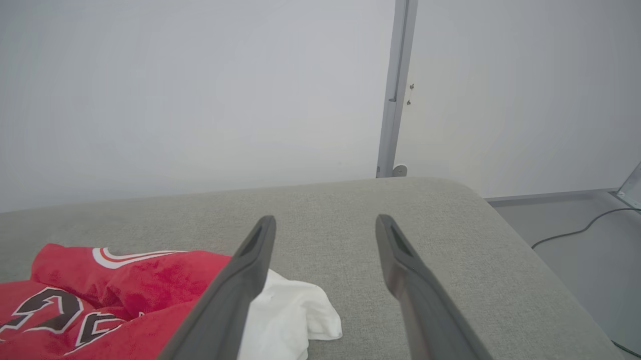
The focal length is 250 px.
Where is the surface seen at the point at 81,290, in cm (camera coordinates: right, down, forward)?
(-25.3, 11.8, 25.1)

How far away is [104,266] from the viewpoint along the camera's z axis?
0.273 m

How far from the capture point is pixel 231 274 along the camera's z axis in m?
0.077

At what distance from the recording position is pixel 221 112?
0.539m

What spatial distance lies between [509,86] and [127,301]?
92.6 cm

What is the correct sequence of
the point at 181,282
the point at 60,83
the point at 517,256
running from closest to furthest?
1. the point at 181,282
2. the point at 517,256
3. the point at 60,83

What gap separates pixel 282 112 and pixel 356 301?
1.386ft

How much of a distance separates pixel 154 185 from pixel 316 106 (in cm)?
44.1

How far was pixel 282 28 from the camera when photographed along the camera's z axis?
47.4 cm

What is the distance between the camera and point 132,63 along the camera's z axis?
463mm

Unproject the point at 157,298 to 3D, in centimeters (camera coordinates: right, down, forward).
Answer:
(-16.0, 11.9, 24.0)

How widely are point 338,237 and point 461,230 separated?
18.6 centimetres

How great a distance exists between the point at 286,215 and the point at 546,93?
2.764ft

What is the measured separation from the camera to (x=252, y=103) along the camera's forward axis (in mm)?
539

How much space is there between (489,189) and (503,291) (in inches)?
27.75

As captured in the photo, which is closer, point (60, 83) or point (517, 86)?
point (60, 83)

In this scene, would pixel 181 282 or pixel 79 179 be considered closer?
pixel 181 282

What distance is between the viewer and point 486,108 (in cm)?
70.2

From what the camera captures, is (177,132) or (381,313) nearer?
(381,313)

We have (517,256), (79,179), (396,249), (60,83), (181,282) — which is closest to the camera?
(396,249)

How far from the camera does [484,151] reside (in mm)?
780

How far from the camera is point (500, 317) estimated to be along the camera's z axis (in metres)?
0.261

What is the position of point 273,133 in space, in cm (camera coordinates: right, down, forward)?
(-10.9, -10.6, 58.2)
